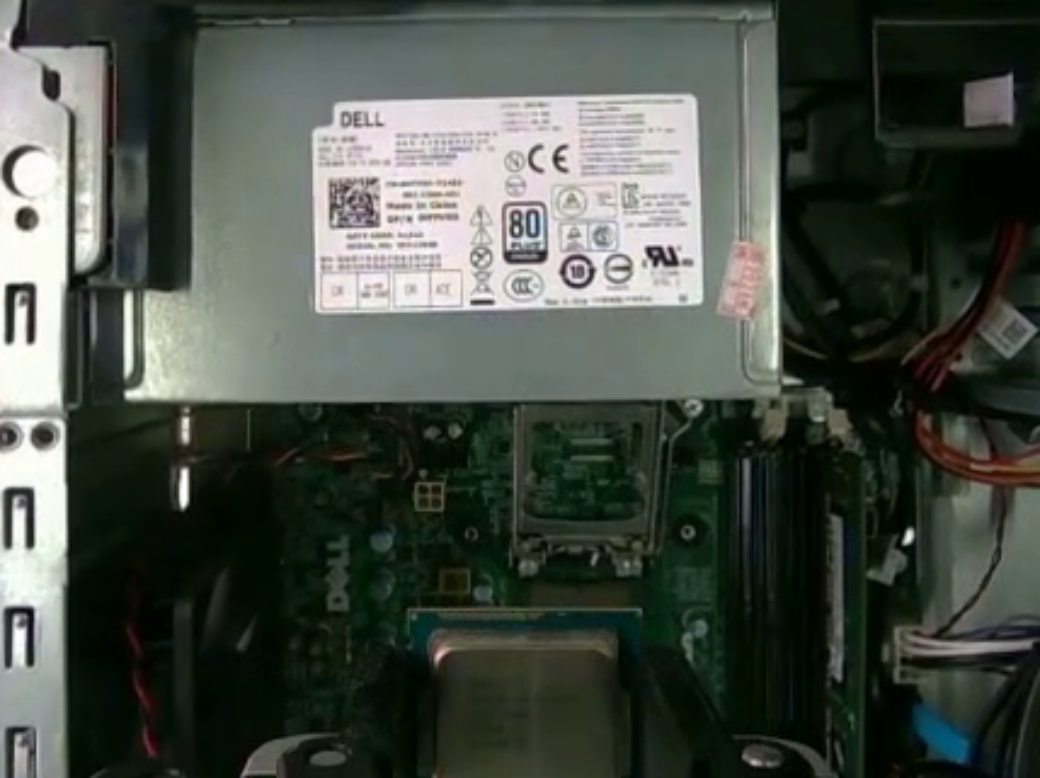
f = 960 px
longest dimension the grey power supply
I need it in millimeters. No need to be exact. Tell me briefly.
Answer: Around 117 millimetres, longest side.
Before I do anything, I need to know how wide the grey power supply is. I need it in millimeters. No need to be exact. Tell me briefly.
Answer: Looks like 78 millimetres.
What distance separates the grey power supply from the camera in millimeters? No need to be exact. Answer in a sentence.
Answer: The camera is 192 millimetres from the grey power supply.
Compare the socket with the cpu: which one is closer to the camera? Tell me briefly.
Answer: The cpu, I think.
